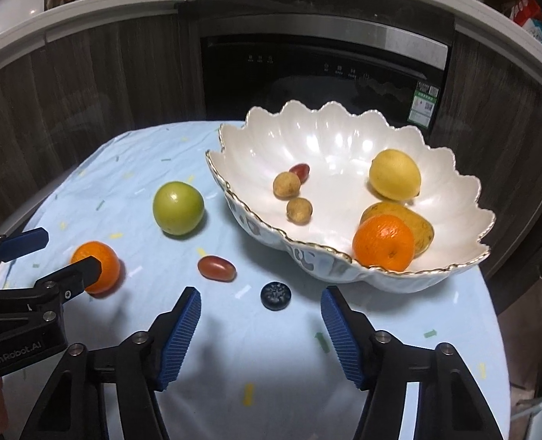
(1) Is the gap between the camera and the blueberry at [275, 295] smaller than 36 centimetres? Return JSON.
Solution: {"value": true}
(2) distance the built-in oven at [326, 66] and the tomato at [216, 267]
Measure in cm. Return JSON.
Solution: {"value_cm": 44.3}
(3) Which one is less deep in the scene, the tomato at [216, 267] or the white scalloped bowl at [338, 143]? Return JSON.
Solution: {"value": "tomato"}
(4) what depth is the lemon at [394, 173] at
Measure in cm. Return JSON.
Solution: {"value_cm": 22.1}
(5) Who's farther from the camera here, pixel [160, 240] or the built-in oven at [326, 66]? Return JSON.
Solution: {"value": "built-in oven at [326, 66]"}
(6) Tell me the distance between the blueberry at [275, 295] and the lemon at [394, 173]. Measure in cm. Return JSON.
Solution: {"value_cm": 17.2}
